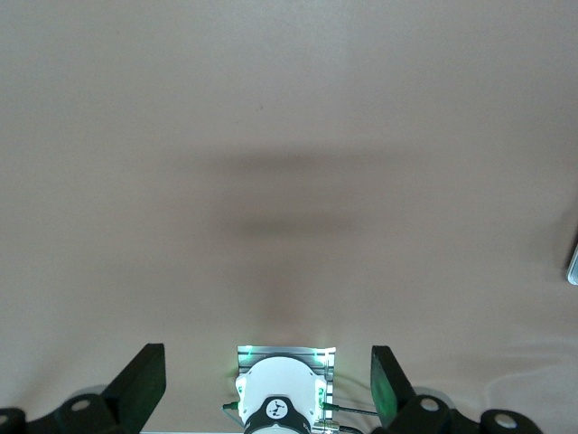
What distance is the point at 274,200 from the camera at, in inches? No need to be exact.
The distance from the camera to the point at 274,200 is 22 in.
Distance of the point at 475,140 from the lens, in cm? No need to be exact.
In this image, the depth of the point at 475,140 is roughly 52 cm.
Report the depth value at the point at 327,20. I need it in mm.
From the lens, the point at 327,20 is about 465 mm away.
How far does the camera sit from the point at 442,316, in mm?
Seen from the camera, the point at 442,316 lies at a depth of 653 mm.
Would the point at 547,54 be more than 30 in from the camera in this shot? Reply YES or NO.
NO
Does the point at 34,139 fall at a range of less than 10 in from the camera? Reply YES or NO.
NO
